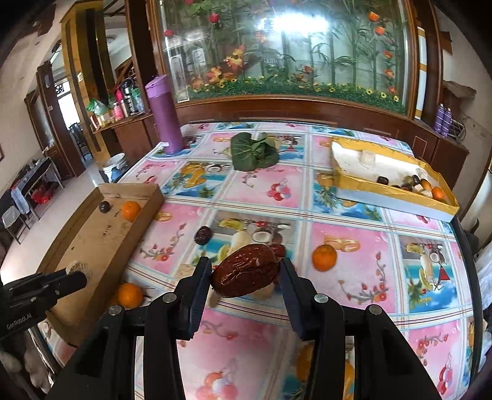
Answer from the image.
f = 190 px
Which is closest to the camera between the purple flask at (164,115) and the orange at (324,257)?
orange

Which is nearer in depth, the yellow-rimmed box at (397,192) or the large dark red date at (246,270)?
large dark red date

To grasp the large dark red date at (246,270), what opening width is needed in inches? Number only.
1.0

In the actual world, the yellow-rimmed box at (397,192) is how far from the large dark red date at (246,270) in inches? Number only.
11.0

